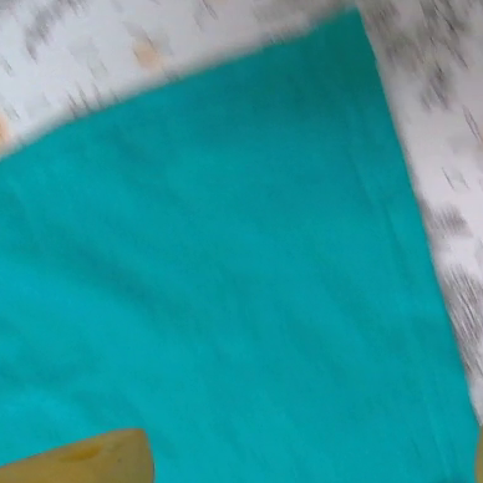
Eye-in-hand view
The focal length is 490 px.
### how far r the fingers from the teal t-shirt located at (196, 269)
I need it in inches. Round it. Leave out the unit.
5

